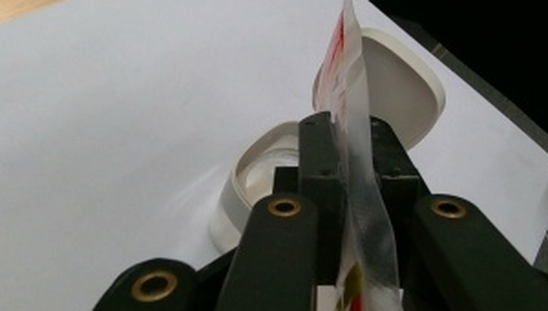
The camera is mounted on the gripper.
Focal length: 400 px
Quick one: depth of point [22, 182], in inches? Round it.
approximately 12 in
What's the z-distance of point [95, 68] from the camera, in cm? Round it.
approximately 36 cm
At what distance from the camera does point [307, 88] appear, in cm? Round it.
approximately 41 cm
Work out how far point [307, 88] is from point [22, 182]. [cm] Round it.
approximately 26 cm
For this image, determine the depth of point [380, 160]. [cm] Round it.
approximately 9 cm
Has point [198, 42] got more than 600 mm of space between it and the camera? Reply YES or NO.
NO
